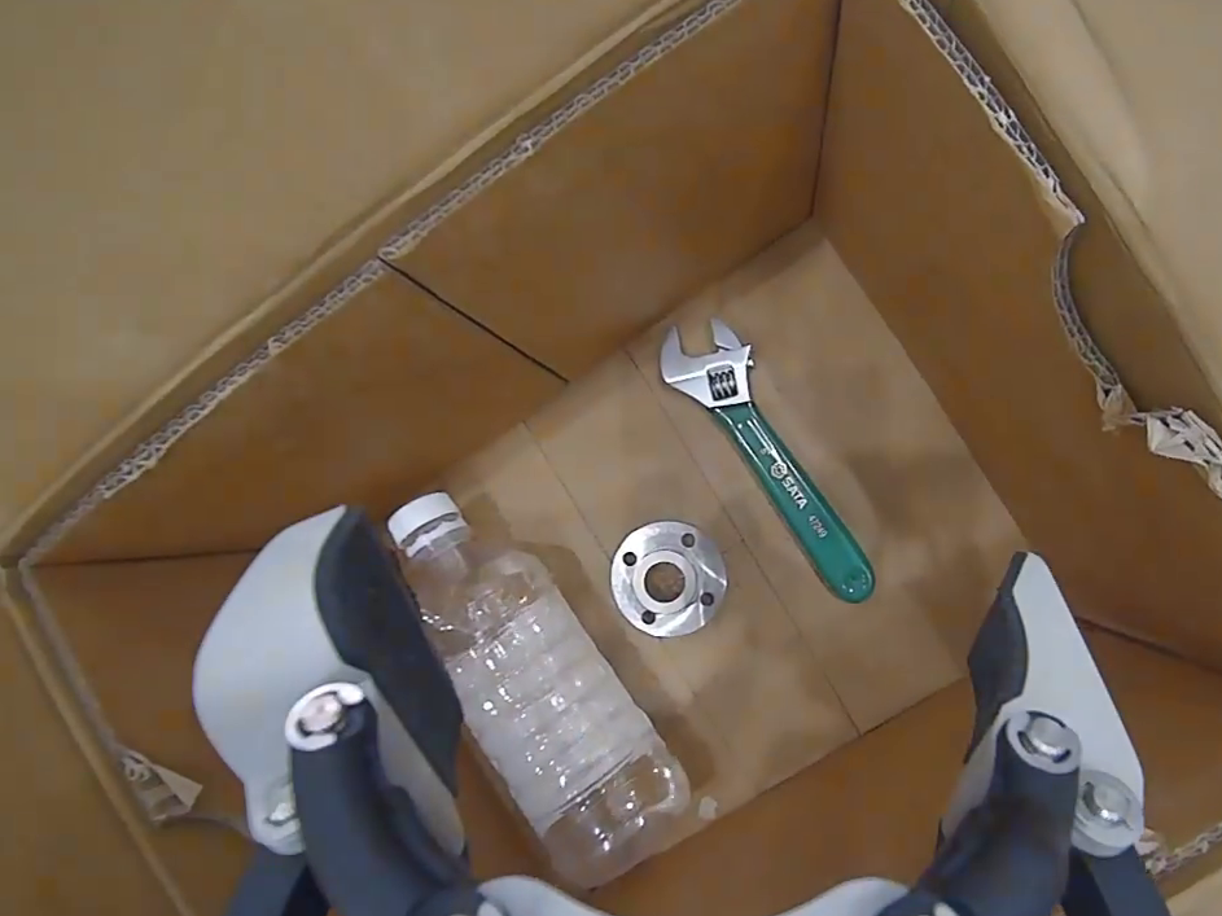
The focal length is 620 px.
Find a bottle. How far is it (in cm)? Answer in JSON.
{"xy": [538, 704], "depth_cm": 30.1}
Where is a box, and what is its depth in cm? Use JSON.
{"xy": [614, 226], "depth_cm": 20.9}
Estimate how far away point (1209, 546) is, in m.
0.16
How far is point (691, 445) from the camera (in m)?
0.30
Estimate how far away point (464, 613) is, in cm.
30.3
